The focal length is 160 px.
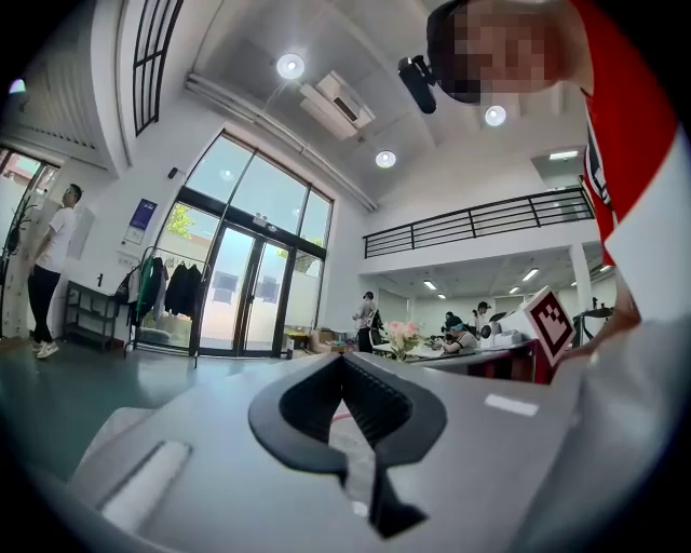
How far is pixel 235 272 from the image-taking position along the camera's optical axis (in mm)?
2641

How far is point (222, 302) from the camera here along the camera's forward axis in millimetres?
2416

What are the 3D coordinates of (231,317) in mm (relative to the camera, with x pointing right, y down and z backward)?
(-1958, 762, -2498)

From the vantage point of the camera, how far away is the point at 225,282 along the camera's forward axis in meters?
2.477

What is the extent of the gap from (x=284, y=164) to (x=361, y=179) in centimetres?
268.4

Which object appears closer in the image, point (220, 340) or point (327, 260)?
point (220, 340)

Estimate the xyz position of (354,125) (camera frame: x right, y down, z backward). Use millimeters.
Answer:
(271, -3410, -2981)

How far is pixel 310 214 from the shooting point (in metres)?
4.116

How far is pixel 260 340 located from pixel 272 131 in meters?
4.415

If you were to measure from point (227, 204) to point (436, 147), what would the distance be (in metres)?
5.886

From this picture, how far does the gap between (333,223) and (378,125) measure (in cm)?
297.7

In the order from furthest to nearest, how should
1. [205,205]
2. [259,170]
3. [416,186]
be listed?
[416,186]
[259,170]
[205,205]

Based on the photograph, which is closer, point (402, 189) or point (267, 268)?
point (267, 268)

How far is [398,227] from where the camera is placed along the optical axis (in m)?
4.323

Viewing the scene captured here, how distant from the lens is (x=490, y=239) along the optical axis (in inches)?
108.28

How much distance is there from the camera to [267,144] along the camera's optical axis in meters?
2.847

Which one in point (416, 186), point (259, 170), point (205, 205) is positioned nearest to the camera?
point (205, 205)

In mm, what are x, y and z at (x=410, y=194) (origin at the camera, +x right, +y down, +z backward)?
(2003, -2333, -4336)

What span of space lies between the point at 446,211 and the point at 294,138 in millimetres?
4015

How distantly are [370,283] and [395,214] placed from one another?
2.271m

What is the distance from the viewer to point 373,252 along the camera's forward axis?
483.3cm

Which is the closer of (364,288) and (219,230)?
(219,230)

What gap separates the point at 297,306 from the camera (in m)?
3.533
